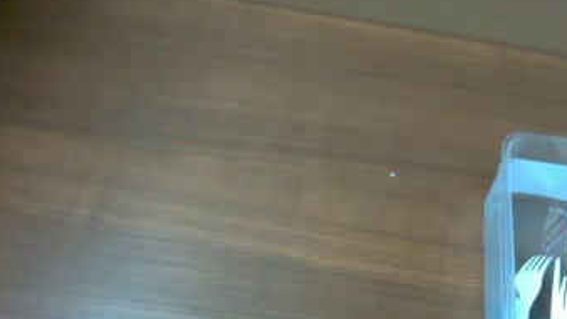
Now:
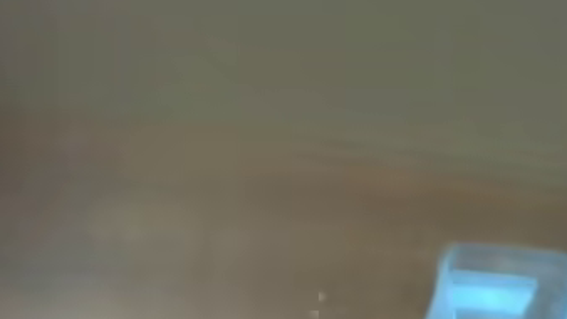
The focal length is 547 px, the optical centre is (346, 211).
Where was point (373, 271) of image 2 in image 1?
[442, 152]
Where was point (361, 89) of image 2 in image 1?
out of view
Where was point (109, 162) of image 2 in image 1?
[206, 37]
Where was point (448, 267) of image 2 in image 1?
[510, 155]
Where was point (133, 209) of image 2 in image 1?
[229, 83]
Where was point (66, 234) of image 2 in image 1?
[173, 104]
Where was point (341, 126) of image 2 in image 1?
[422, 9]
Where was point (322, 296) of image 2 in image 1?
[395, 172]
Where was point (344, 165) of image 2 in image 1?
[422, 48]
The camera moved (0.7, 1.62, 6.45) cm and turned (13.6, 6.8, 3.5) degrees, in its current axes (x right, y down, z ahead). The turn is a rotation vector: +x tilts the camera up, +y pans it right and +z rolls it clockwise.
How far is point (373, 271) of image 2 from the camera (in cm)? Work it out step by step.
Same point in image 1: (442, 152)
Lens distortion: small
Corrected for the turn = (442, 152) rotated by (-13.6, -6.8, -3.5) degrees = (376, 279)
Disparity in y = 279 - 271 = 8 px, too small to triangulate
Depth ~ 58.2 cm
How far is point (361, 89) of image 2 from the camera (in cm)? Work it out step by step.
Same point in image 1: out of view, so can't triangulate
Depth ~ 65.7 cm
